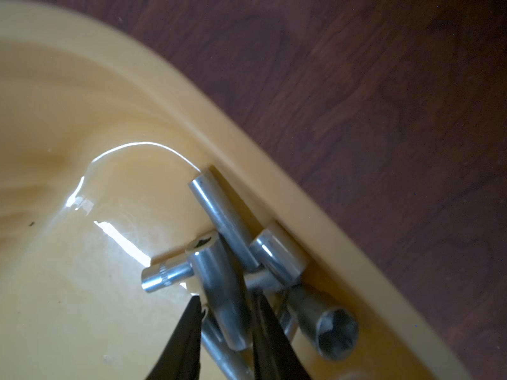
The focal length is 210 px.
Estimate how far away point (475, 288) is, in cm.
11.3
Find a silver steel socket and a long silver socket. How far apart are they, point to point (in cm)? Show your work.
Silver steel socket: at (276, 250), depth ≈ 9.1 cm
Long silver socket: at (204, 186), depth ≈ 9.0 cm
Difference in the image plane ≈ 4.0 cm
Depth difference = 9.1 - 9.0 = 0.1 cm
Straight-line distance = √(difference in the image plane² + depth difference²) = √(4.0² + 0.1²) = 4.0 cm
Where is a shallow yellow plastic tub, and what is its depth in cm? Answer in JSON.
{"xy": [65, 254], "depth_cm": 10.3}
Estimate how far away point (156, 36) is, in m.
0.091
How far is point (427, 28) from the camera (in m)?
0.094
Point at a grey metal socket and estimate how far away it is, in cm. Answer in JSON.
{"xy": [232, 364], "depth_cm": 10.1}
